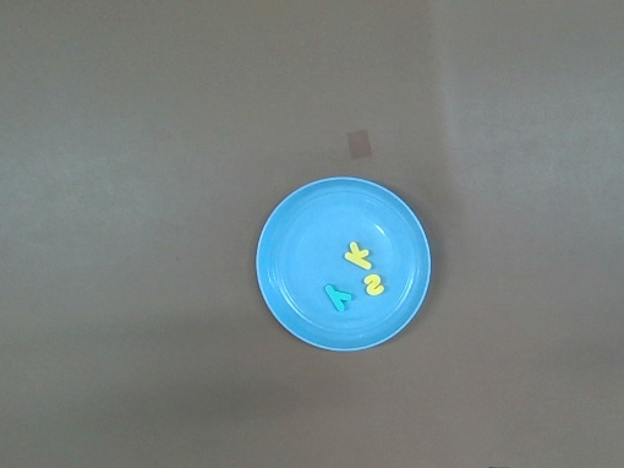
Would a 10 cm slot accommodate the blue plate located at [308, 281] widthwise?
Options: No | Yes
No
